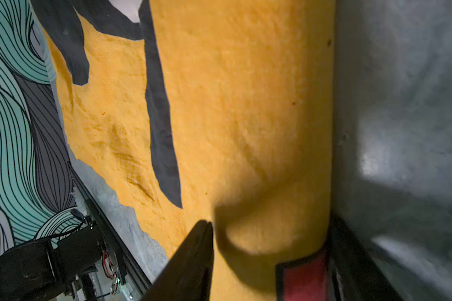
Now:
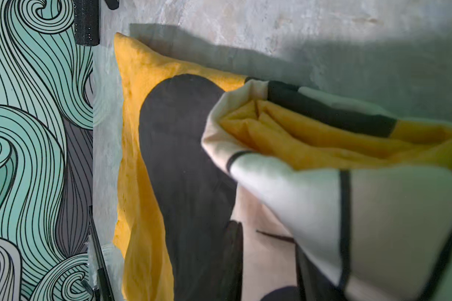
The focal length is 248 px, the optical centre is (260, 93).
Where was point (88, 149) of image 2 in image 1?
[50, 104]
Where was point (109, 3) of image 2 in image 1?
out of view
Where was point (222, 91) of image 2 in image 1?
out of view
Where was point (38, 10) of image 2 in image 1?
out of view
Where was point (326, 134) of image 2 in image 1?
out of view
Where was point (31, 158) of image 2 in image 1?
out of view
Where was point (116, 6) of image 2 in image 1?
out of view
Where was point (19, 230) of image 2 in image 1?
out of view
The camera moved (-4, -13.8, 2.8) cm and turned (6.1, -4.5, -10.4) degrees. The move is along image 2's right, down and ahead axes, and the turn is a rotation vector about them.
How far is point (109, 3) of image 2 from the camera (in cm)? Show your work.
Match in image 1: out of view, so can't triangulate
Estimated depth ≈ 35.8 cm
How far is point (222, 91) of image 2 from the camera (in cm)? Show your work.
Match in image 1: out of view, so can't triangulate
Estimated depth ≈ 12.4 cm
